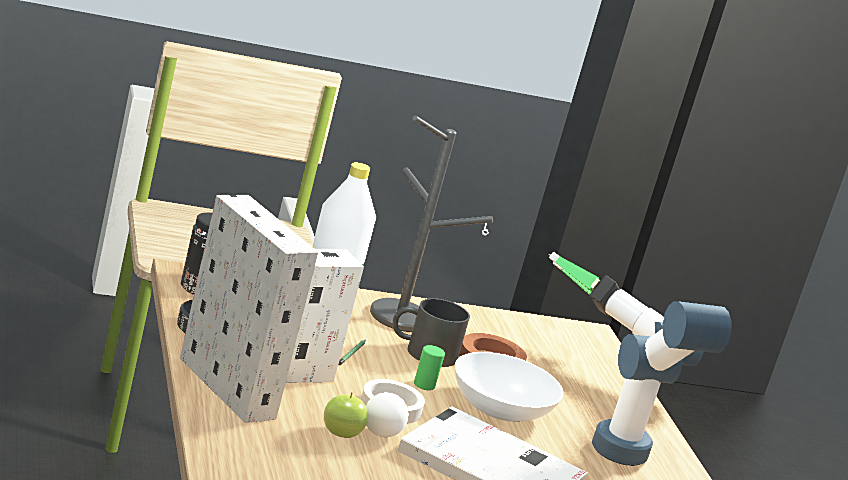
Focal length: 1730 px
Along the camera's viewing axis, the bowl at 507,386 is 2.85 m out.
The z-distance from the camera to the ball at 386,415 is 2.57 m.
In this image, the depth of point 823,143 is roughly 4.85 m.
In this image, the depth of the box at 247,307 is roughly 2.52 m.
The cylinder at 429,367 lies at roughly 2.77 m from the camera.
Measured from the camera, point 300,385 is 2.69 m away.
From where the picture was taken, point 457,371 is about 2.76 m away.
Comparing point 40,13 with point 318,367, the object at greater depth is point 40,13.
